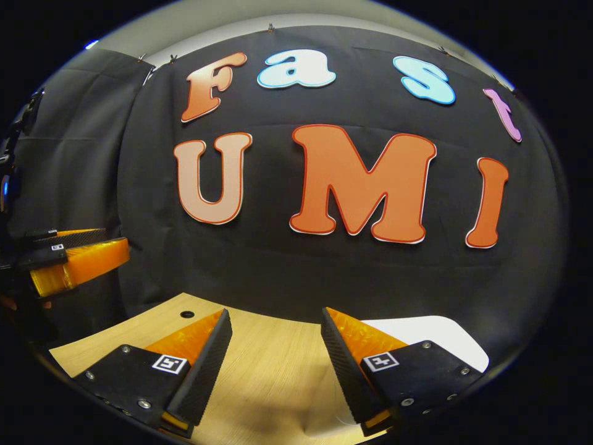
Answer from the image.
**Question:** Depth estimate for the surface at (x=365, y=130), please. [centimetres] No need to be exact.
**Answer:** 38 centimetres

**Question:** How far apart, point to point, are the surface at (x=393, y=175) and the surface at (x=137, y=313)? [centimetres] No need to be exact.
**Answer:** 97 centimetres

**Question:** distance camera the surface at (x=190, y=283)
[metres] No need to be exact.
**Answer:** 0.63 metres

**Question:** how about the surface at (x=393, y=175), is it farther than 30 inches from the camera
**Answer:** no

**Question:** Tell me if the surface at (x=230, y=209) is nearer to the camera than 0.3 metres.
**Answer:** no

